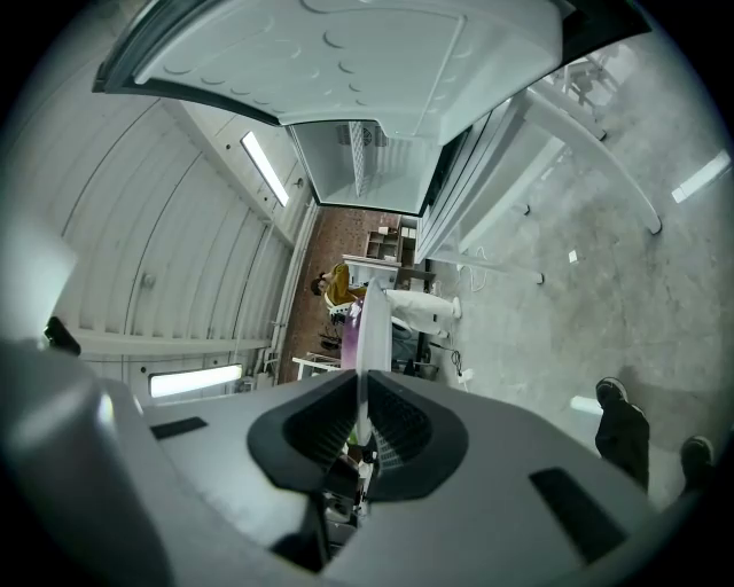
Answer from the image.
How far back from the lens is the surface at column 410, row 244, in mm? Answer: Roughly 3208 millimeters.
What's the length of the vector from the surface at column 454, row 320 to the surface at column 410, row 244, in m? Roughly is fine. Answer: 1.82 meters
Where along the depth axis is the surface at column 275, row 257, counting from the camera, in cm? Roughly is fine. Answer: I'd say 300 centimeters.
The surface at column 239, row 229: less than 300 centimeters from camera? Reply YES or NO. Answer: YES.
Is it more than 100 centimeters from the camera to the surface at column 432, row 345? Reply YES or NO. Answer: YES.
